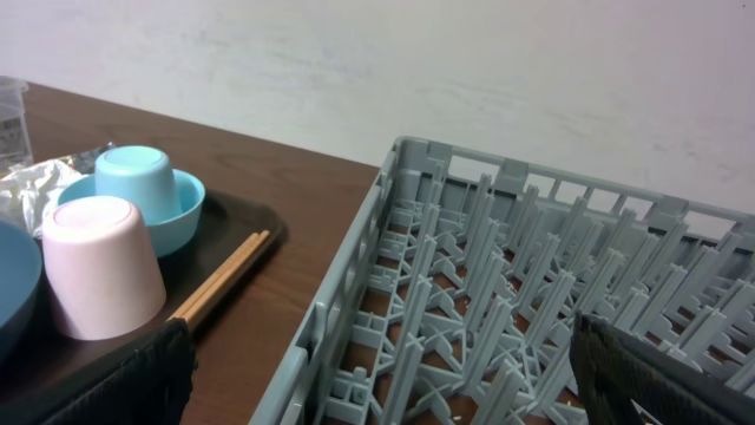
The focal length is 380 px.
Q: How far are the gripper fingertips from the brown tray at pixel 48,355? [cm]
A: ~27.7 cm.
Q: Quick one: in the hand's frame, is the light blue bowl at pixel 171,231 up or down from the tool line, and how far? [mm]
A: Down: 86 mm.
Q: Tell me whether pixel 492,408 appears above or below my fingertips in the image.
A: Below.
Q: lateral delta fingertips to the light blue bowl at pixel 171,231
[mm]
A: Left: 181 mm.
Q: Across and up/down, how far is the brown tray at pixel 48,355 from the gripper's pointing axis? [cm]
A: Left: 21.9 cm; down: 12.3 cm.
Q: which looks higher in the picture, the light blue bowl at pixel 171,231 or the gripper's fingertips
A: The light blue bowl at pixel 171,231.
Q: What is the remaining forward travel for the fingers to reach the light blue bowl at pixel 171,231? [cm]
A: ~22.6 cm.
